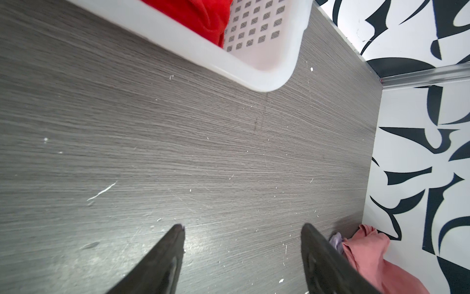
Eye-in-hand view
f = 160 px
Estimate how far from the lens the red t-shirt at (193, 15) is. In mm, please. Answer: 148 mm
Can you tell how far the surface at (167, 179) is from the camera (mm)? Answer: 185 mm
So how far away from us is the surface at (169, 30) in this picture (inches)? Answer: 3.1 in
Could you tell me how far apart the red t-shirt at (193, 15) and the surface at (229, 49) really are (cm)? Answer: 4.3 cm
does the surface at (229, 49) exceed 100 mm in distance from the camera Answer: Yep
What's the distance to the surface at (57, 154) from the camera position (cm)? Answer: 13.5 cm
